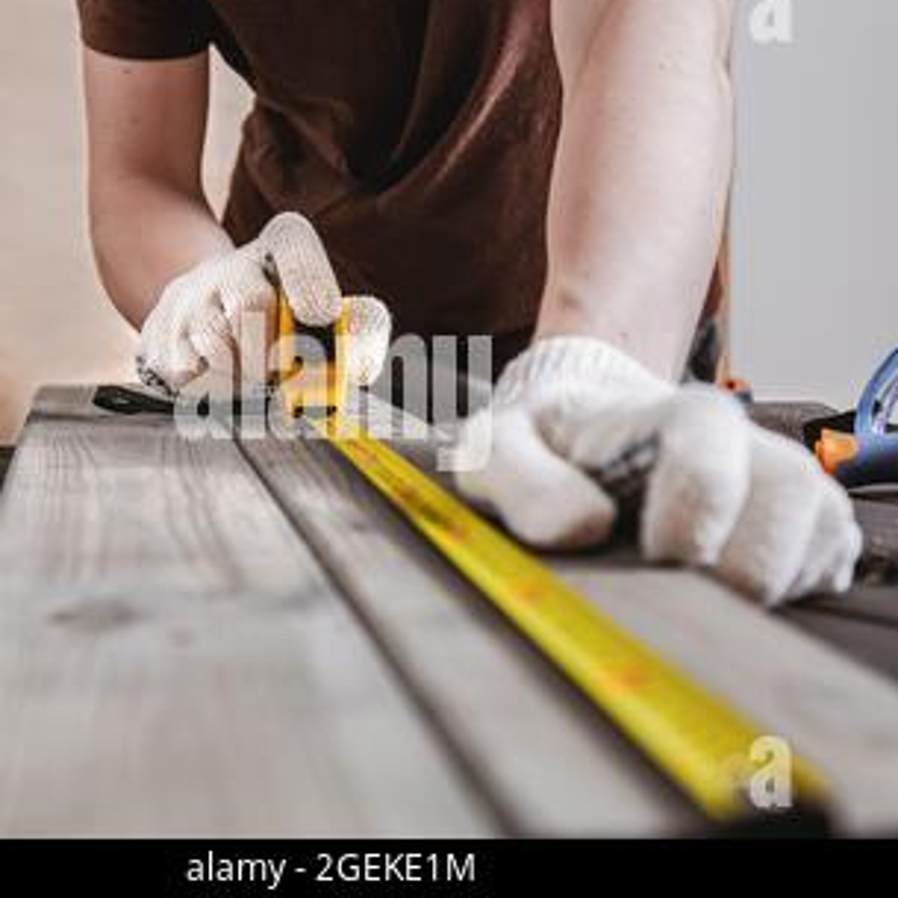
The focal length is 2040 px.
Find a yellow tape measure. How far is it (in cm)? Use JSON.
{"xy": [569, 631], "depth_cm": 66.9}
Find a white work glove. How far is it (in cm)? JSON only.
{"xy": [655, 472], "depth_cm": 74.4}
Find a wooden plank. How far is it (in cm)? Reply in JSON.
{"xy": [169, 660], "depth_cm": 66.6}
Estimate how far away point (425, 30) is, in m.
1.402
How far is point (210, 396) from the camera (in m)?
1.269
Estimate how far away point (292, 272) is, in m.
1.178
